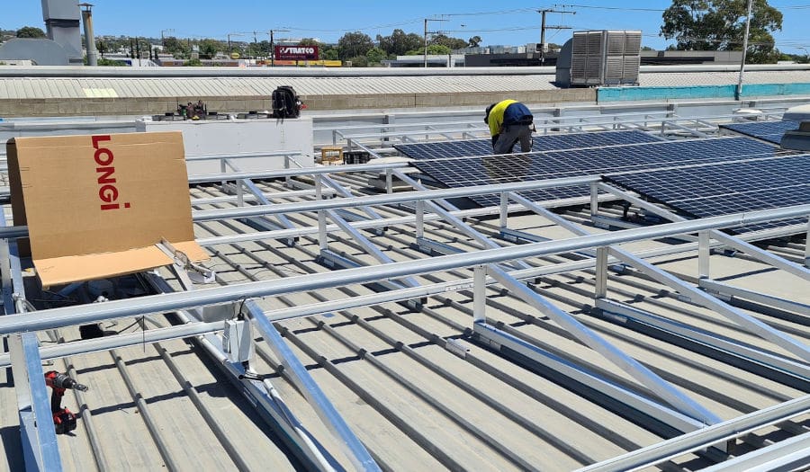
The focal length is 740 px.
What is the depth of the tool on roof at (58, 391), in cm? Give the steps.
Edges: (55, 370), (68, 433)
True span ≈ 35.9 cm
Span in pixels = √((68 − 55)² + (433 − 370)²) = 64 px
Depth = focal length × true span / span in pixels = 740 × 35.9 / 64 = 415.1 cm
